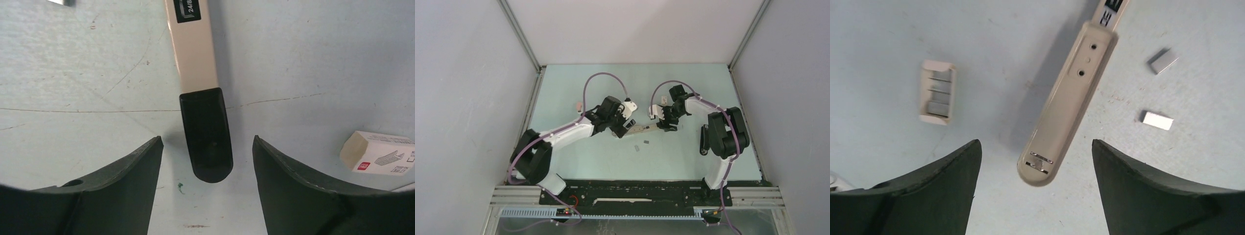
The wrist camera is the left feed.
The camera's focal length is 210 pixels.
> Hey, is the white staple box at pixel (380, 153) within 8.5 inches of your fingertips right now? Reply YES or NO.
YES
